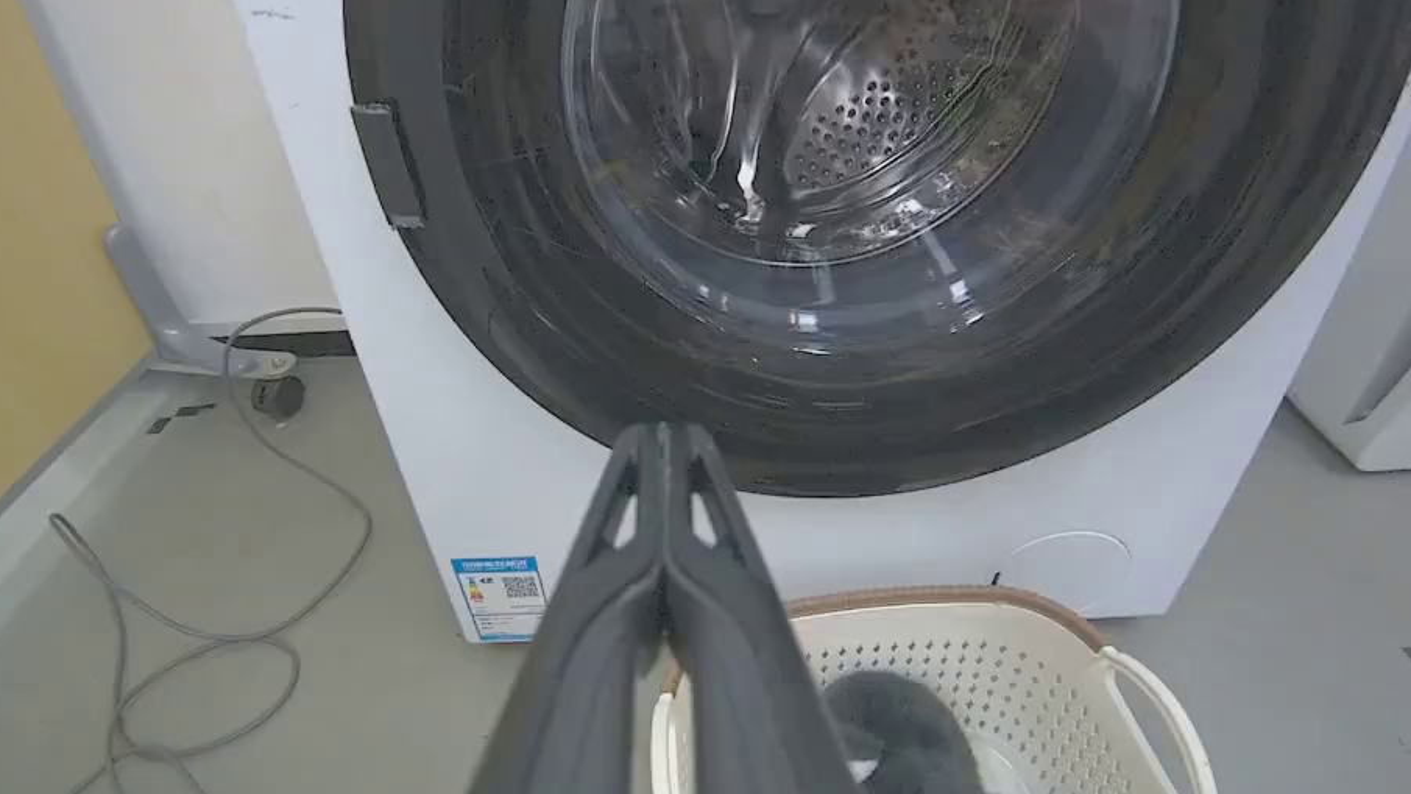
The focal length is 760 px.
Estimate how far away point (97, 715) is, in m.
0.687
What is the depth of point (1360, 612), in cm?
65.7
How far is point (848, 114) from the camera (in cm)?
43.4
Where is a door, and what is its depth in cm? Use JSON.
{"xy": [470, 170], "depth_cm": 38.5}
